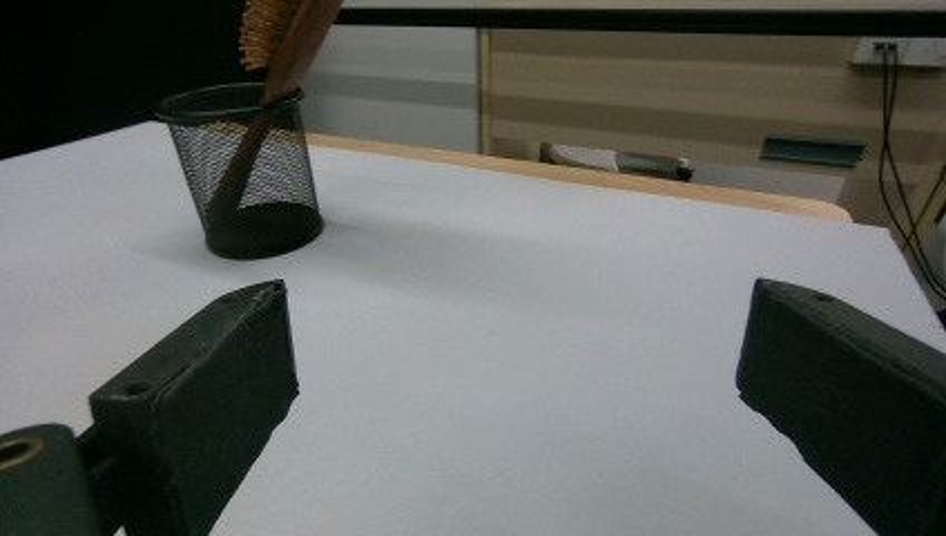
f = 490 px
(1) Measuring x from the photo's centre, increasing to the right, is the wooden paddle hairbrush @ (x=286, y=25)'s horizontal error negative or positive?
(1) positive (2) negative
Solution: (2)
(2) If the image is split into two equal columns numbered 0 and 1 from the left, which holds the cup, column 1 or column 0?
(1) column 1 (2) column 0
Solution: (2)
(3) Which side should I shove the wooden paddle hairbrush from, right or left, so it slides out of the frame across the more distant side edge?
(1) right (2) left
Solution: (2)
